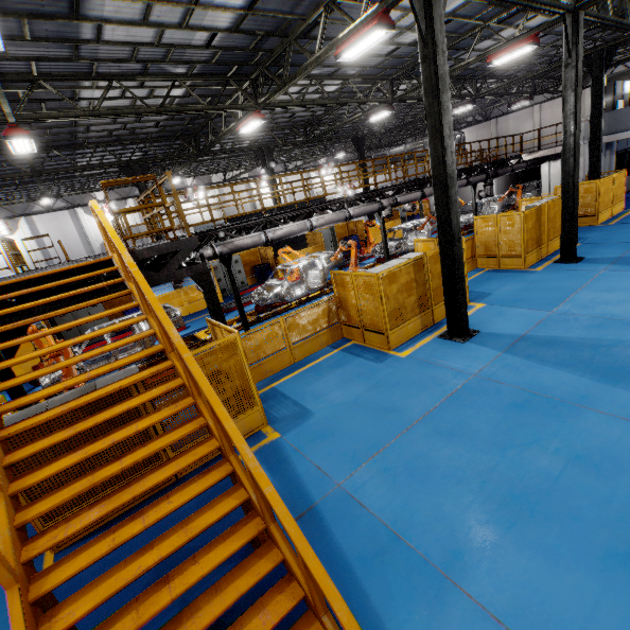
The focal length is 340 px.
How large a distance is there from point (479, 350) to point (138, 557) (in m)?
7.88

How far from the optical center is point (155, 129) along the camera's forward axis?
1673 centimetres

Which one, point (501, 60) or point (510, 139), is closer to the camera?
point (501, 60)

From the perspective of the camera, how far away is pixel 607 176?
17322mm

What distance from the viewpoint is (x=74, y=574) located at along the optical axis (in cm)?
322

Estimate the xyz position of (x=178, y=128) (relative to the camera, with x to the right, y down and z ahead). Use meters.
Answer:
(-6.91, -9.44, 17.41)

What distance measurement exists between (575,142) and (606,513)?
12.6 m

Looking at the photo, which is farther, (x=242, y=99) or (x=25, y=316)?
(x=242, y=99)

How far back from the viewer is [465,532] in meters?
4.31

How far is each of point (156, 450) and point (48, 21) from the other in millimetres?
9549

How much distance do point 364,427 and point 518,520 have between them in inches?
114

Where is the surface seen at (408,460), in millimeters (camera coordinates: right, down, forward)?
(1571, 2439, 5626)

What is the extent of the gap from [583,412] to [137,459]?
692cm

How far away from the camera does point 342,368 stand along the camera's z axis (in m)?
9.14

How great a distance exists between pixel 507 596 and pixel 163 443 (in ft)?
13.8

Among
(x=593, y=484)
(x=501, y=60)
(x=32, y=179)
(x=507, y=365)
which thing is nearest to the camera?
(x=593, y=484)

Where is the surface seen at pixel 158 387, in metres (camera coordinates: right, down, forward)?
(-2.18, 1.02, 4.76)

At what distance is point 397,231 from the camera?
92.8 feet

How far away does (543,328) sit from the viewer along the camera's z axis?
875cm

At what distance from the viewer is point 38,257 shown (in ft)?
90.0

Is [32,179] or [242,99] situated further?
[32,179]

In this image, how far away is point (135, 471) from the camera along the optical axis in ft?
19.8

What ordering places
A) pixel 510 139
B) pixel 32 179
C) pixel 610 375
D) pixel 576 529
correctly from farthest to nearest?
1. pixel 510 139
2. pixel 32 179
3. pixel 610 375
4. pixel 576 529
